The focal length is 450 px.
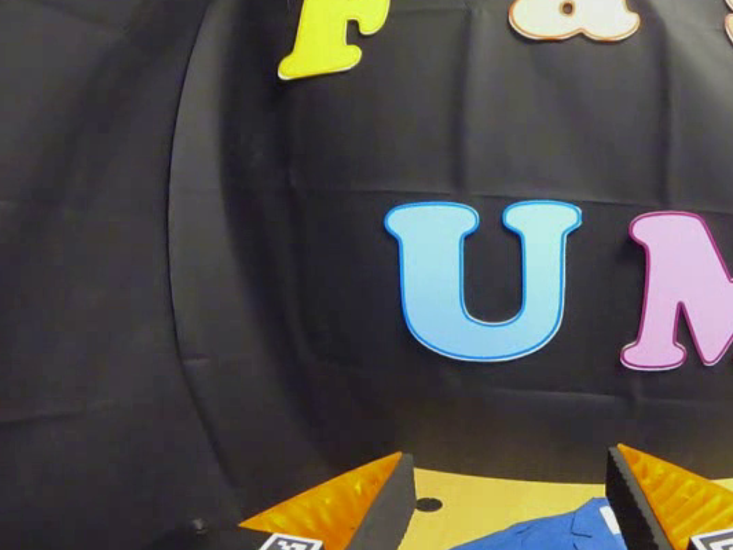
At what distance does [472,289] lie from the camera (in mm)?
725

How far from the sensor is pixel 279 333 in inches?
36.20

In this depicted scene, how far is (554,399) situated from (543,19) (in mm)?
784

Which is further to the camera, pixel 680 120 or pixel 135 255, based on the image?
pixel 135 255

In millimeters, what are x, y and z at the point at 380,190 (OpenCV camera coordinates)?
(20, -170, 775)

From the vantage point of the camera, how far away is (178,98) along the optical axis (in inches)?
34.15

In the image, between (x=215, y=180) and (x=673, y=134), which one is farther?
(x=215, y=180)

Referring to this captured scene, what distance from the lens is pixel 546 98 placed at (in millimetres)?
629

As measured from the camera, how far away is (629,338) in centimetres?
63.1

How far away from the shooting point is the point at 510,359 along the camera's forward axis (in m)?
0.719

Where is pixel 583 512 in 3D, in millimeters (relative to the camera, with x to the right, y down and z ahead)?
(339, 482, 595)

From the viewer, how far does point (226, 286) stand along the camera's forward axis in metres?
0.878

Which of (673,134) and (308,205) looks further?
(308,205)

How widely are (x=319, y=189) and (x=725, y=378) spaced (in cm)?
84.5

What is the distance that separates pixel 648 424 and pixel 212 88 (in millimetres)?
1176

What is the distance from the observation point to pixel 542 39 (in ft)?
2.019

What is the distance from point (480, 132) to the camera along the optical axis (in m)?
0.688

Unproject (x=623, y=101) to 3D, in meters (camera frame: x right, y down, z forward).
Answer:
(0.397, -0.329, 0.572)

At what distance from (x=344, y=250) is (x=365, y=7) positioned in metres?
0.575

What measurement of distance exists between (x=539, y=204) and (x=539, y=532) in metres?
0.626

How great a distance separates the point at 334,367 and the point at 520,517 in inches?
19.12
